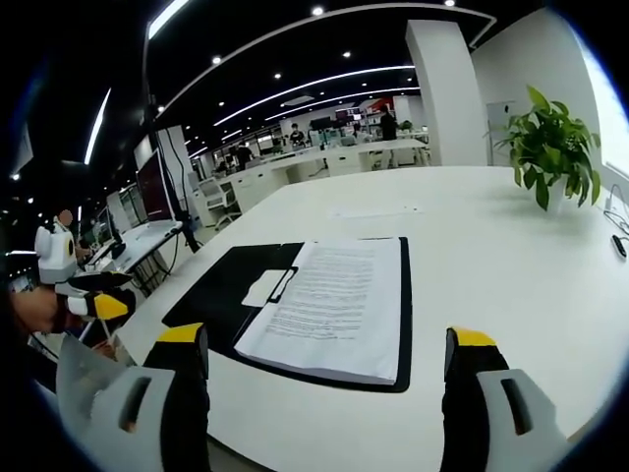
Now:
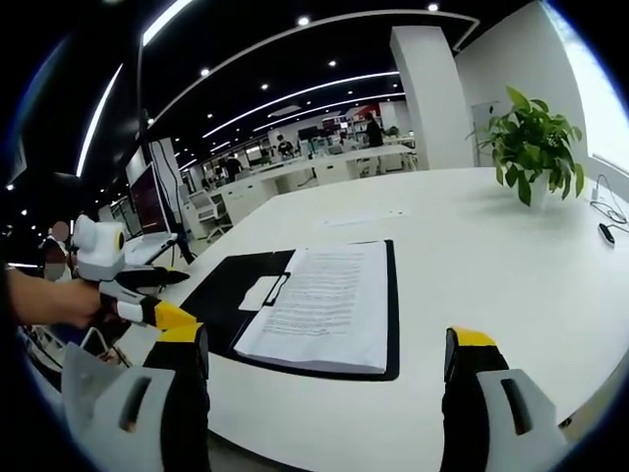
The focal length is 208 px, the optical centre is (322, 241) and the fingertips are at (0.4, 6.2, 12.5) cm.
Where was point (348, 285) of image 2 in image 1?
[359, 284]
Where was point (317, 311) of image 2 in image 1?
[325, 311]
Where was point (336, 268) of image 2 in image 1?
[346, 265]
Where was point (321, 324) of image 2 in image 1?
[329, 327]
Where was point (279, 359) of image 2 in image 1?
[282, 363]
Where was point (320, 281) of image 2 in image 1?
[329, 279]
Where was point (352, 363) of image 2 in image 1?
[360, 372]
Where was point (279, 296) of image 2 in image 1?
[285, 292]
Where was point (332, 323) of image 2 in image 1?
[340, 326]
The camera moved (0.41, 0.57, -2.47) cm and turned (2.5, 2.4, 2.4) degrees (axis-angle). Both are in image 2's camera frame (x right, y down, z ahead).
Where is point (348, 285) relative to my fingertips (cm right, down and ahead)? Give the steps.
Same point in image 1: (359, 284)
Lens distortion: small
Without the rotation = (359, 284) rotated by (-2.5, -2.4, -2.4) degrees = (352, 292)
Disparity in y = 292 - 285 = 7 px, too small to triangulate
Depth by eye ~ 33.9 cm
Right of the camera ~ 4.3 cm
Down from the camera ~ 7.4 cm
From the fingertips = (right, down, depth) - fingertips = (4.3, 7.4, 33.9) - (0.4, 6.2, 12.5) = (3.9, 1.2, 21.4) cm
Is that point where the fingertips would close? no
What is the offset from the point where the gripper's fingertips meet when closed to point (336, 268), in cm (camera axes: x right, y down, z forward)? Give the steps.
Same point in image 1: (346, 265)
Lens distortion: small
Without the rotation = (346, 265) rotated by (-2.5, -2.4, -2.4) degrees = (338, 273)
Disparity in y = 273 - 268 = 5 px, too small to triangulate
Depth by eye ~ 39.1 cm
Right of the camera ~ 2.7 cm
Down from the camera ~ 5.3 cm
From the fingertips = (right, down, depth) - fingertips = (2.7, 5.3, 39.1) - (0.4, 6.2, 12.5) = (2.3, -0.9, 26.6) cm
Is that point where the fingertips would close? no
